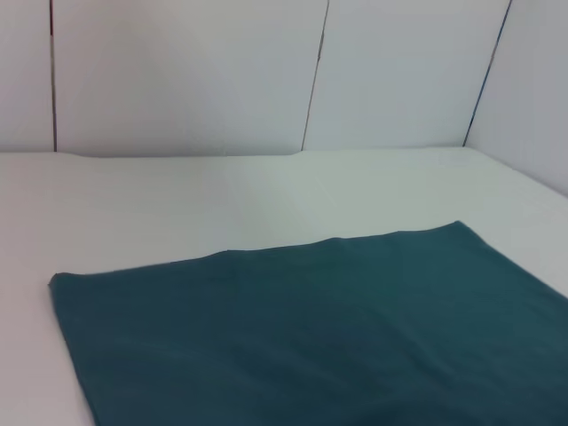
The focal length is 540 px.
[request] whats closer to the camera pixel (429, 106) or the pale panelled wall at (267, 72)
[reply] The pale panelled wall at (267, 72) is in front.
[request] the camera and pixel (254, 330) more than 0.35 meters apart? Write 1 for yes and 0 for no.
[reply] 1
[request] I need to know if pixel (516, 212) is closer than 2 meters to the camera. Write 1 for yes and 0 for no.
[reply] 1
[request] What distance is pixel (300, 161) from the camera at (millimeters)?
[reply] 882 millimeters from the camera.
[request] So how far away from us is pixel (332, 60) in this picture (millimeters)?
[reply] Pixel (332, 60) sits about 865 millimeters away.
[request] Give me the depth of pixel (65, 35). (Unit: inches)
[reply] It's roughly 27.6 inches from the lens.
